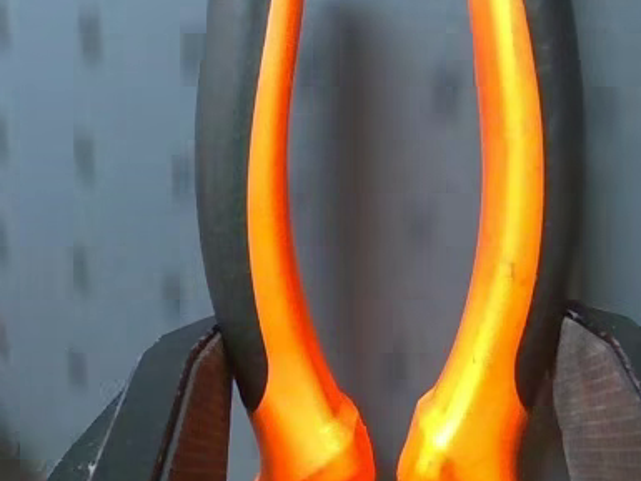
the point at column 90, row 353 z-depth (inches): 5
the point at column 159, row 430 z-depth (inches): 3
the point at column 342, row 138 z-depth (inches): 5
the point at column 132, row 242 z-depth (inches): 5
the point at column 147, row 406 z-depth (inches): 3
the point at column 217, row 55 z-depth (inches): 3
